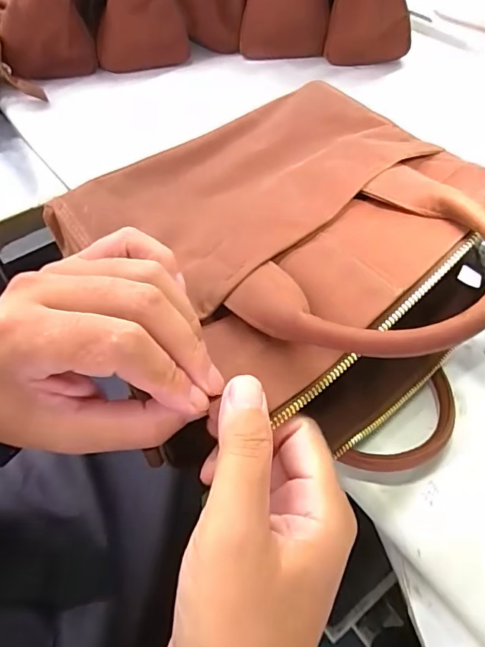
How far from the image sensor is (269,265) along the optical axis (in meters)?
0.259

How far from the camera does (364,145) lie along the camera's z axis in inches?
11.94

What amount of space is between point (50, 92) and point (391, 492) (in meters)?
0.587

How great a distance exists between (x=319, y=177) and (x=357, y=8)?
0.435 meters

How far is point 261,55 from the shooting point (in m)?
0.650

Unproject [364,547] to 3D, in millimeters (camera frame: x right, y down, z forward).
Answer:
(227, 407, 878)

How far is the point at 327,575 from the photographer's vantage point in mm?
187

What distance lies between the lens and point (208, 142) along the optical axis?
0.347 metres

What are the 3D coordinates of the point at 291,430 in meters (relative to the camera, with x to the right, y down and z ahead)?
(0.024, 0.049, 0.224)

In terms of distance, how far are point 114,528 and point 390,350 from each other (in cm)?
30.2

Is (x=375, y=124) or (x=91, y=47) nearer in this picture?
(x=375, y=124)

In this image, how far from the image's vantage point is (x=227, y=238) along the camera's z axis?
28.2 cm

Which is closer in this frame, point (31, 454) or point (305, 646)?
point (305, 646)

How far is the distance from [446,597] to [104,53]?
0.674 meters

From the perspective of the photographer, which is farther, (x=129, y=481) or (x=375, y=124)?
(x=129, y=481)

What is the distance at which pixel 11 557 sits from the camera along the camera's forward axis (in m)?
0.374

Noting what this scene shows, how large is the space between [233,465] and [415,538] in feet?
0.537

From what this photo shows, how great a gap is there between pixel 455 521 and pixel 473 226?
0.595ft

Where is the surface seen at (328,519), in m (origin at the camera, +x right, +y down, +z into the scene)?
(0.037, 0.080, 0.199)

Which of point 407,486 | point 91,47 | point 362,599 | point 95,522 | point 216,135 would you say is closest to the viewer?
point 407,486

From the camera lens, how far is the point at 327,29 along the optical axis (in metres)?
0.610

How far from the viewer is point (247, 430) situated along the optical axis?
0.197 m

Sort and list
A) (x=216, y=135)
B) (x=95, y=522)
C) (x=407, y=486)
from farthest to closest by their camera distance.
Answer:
(x=95, y=522), (x=216, y=135), (x=407, y=486)
